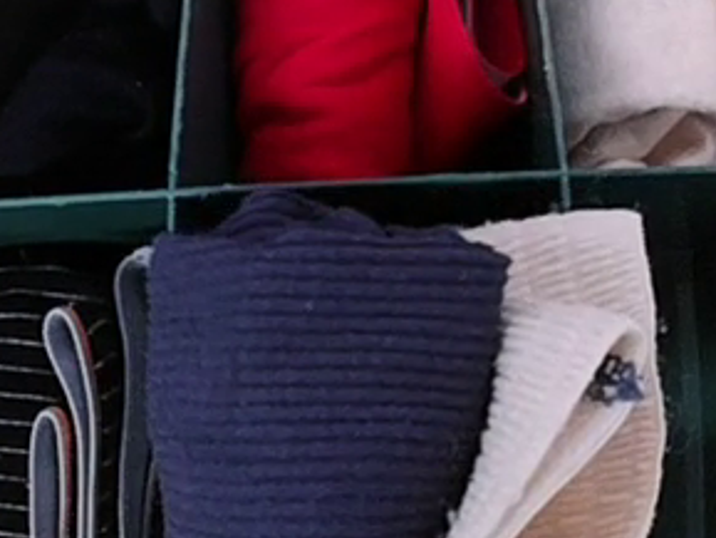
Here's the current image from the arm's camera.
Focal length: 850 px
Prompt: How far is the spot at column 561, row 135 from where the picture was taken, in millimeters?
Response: The depth is 122 millimeters.

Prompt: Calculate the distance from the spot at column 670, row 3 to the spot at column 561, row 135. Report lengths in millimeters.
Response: Estimated: 37 millimeters.

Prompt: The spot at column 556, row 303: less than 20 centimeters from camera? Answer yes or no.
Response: yes

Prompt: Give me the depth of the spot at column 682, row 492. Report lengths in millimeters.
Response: Looks like 173 millimeters.

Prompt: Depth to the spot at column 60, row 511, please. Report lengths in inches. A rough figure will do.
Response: The camera is 5 inches from the spot at column 60, row 511.

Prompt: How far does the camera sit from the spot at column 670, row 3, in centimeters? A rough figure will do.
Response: Roughly 13 centimeters.

